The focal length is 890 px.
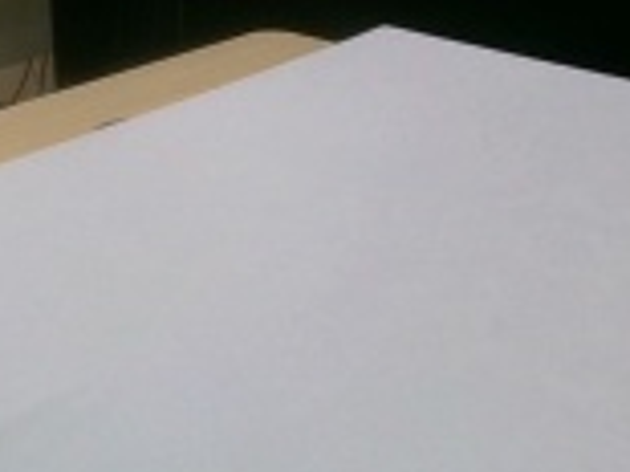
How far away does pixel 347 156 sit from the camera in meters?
0.45

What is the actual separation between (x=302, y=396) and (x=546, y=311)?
0.346ft

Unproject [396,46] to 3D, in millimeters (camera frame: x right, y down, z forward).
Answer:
(54, -131, 622)

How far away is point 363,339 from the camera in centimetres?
30.5

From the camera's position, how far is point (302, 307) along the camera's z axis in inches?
12.56

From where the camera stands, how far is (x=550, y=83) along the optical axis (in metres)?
0.57

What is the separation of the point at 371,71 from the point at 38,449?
0.39 metres

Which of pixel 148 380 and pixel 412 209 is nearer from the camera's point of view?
pixel 148 380

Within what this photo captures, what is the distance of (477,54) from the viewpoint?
622mm

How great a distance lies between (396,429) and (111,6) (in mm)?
1340

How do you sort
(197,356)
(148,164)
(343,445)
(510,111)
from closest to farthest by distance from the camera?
(343,445)
(197,356)
(148,164)
(510,111)

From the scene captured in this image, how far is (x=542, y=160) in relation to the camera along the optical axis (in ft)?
1.51

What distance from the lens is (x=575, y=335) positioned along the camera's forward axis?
0.32m

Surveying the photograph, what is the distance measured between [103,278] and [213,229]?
0.06 meters

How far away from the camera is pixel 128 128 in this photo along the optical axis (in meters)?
0.45

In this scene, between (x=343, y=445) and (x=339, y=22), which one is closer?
(x=343, y=445)

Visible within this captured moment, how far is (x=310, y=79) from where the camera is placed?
1.803 ft

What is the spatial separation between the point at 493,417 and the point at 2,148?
0.991 feet

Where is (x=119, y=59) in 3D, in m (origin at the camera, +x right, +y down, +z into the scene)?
(-0.348, -0.316, 1.533)

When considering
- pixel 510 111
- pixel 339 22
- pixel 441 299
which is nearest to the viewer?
pixel 441 299

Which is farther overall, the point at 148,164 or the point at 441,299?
the point at 148,164

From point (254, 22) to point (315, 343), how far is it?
51.15 inches

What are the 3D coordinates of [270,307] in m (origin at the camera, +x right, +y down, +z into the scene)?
(-0.017, 0.025, 0.316)
